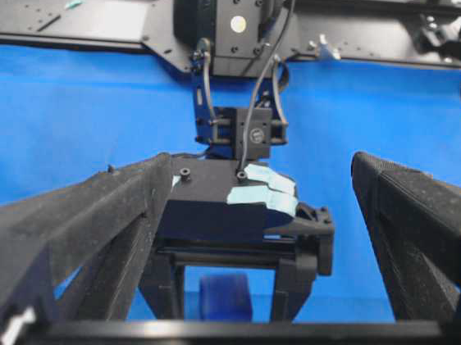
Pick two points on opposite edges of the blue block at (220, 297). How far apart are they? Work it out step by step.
Physical size ≈ 3.6 cm
Edge pixels: (198, 297), (251, 297)
Size in pixels = 251 - 198 = 53 px
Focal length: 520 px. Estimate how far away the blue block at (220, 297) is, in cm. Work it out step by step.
Depth = focal length · physical size / size in pixels = 520 · 3.6 / 53 = 35.3 cm
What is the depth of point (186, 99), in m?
0.608
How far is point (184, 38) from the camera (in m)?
0.642
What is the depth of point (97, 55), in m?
0.642
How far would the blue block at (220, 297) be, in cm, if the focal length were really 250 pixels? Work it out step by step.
Depth = focal length · physical size / size in pixels = 250 · 3.6 / 53 = 17.0 cm
